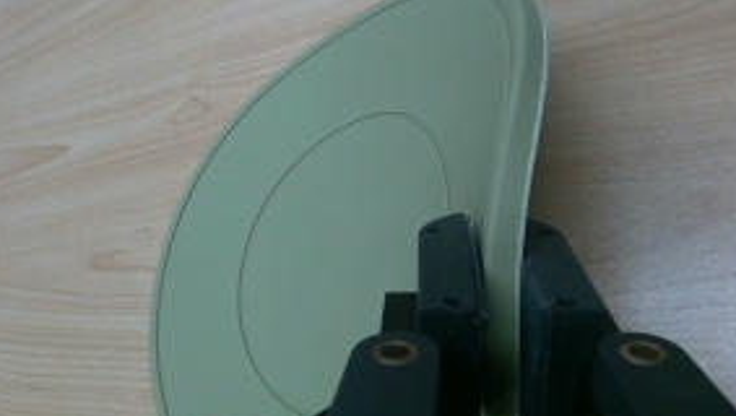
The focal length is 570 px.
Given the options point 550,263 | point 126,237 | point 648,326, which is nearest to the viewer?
point 550,263

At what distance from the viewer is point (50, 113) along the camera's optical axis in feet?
0.926

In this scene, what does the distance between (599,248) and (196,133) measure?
15.5cm

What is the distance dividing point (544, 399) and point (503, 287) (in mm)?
19

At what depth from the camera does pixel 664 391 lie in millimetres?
60

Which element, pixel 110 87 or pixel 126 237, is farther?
pixel 110 87

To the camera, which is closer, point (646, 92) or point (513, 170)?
point (513, 170)

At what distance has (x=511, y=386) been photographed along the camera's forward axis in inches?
3.24

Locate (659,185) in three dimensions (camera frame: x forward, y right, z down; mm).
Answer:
(127, 69, -5)

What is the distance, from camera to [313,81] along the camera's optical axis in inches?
7.27

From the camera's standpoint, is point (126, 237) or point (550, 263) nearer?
point (550, 263)

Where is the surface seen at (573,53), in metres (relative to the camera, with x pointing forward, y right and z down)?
(0.150, 0.056, -0.042)

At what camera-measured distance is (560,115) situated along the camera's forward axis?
14.6cm

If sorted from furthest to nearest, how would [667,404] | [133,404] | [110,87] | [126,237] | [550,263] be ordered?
[110,87] → [126,237] → [133,404] → [550,263] → [667,404]

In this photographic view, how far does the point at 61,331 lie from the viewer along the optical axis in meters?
0.225

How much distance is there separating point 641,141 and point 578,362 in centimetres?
7.9

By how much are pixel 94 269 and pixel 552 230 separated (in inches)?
7.32

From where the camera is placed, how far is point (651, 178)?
0.128m

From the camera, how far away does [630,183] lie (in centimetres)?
13.0

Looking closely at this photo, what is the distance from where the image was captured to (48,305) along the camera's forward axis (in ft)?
0.770

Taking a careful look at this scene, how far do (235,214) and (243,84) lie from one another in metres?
0.054

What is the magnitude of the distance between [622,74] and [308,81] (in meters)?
0.096

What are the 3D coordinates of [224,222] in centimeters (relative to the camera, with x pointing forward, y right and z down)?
(19.4, -4.6, 0.5)
